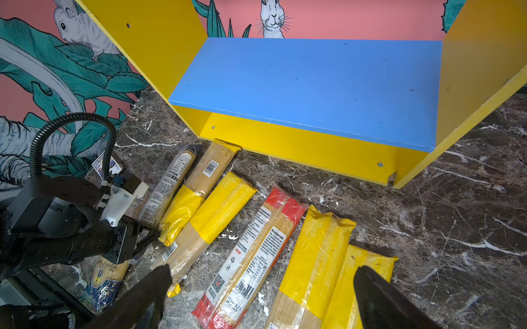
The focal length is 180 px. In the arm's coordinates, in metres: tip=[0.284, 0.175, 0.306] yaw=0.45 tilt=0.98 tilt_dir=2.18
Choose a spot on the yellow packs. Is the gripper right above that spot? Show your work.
Yellow packs: at (314, 256)
Going straight down, the gripper lands at: (296, 275)
Gap right in the picture ≈ 0.034 m
Gap up in the picture ≈ 0.028 m
Picture right, in the arm's axes = (cos(yaw), sin(yaw)) = (cos(0.45), sin(0.45)) = (0.900, 0.435)
Picture up, in the arm's axes = (-sin(yaw), cos(yaw)) = (-0.435, 0.900)
Move = gap right × picture right + gap up × picture up = 0.034 × (0.900, 0.435) + 0.028 × (-0.435, 0.900) = (0.018, 0.040) m
New position = tip + move = (0.284, 0.175) + (0.018, 0.040) = (0.302, 0.215) m
Length of the move = √(0.018² + 0.040²) = 0.044 m
Lined up (within 0.02 m)? 0.044 ≥ 0.02, so no
